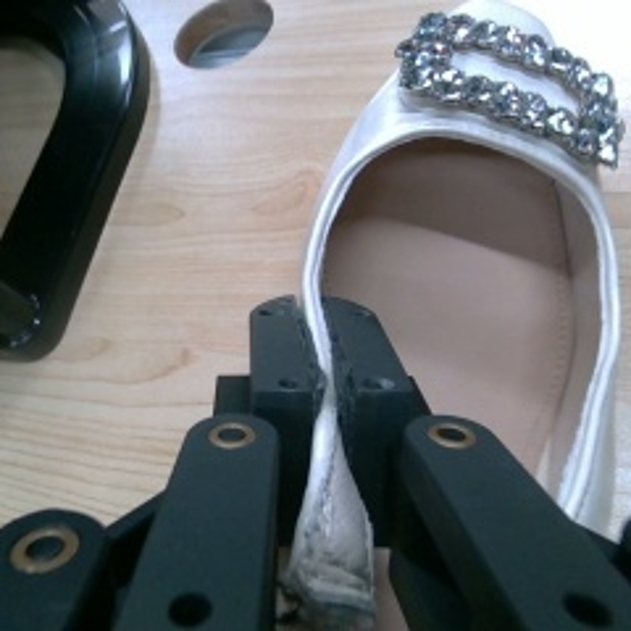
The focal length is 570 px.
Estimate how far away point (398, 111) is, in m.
0.126
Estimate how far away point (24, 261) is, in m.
0.222
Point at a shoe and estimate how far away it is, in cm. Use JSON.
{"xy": [461, 232], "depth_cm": 16.3}
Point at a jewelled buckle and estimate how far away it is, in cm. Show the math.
Position in the image: (584, 132)
Edges: (411, 39), (624, 124)
Apparent size = √((624 − 411)² + (124 − 39)²) = 229 px
True size ≈ 4.9 cm
Depth = focal length × true size / apparent size = 570 × 4.9 / 229 = 12.2 cm
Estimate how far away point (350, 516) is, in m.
0.083
